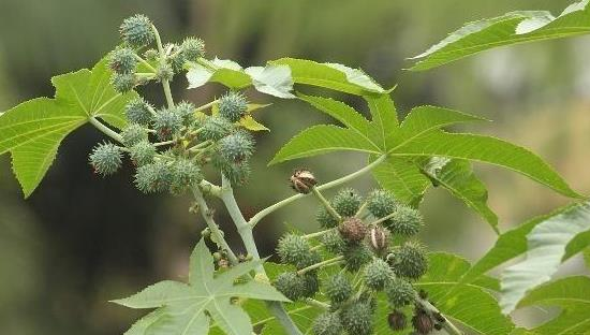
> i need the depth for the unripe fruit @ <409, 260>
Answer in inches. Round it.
43 inches
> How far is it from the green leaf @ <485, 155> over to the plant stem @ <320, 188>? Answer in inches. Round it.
4 inches
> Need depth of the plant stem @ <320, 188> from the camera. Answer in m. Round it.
1.12 meters
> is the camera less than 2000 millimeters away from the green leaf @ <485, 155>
yes
